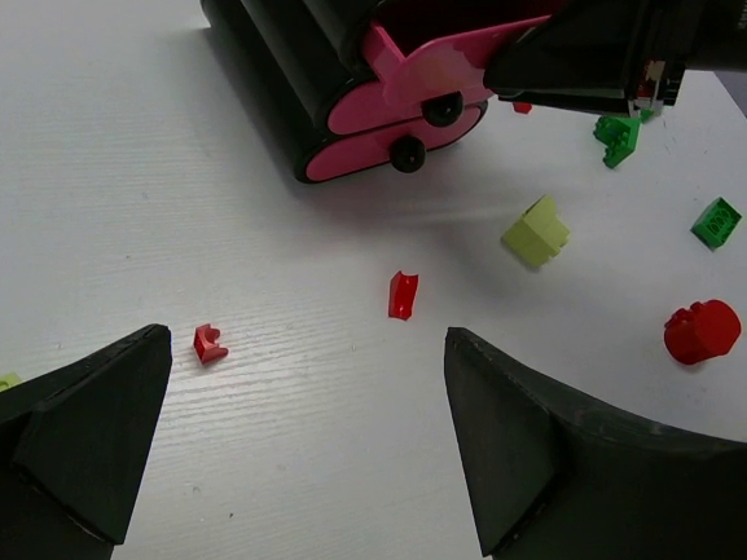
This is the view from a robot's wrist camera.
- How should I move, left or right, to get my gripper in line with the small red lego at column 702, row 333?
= right
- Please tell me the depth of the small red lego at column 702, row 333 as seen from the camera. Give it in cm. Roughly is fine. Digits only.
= 44
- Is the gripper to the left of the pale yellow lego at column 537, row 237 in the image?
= Yep.
